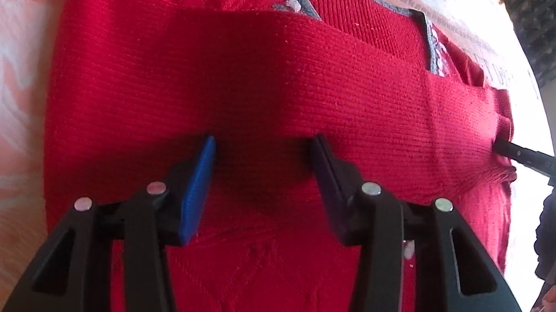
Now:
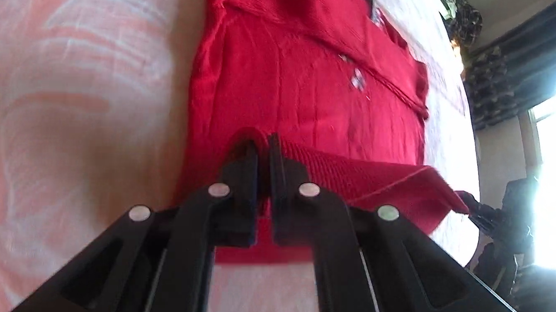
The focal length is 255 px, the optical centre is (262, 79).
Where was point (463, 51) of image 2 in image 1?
[507, 5]
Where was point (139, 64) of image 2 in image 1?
out of view
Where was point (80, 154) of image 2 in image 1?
out of view
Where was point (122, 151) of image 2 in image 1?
out of view
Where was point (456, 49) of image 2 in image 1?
[502, 7]
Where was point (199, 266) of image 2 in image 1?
on the gripper
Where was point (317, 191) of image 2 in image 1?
on the gripper
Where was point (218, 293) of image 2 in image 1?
out of view
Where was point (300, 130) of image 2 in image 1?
out of view
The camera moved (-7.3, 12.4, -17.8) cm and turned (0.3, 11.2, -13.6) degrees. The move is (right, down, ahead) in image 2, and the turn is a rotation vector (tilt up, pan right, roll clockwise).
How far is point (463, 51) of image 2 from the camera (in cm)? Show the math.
Same point in image 1: (507, 5)
Lens distortion: too large to triangulate
Estimated depth: about 204.3 cm
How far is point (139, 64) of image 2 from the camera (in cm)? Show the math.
Same point in image 1: out of view, so can't triangulate
Estimated depth: about 16.7 cm
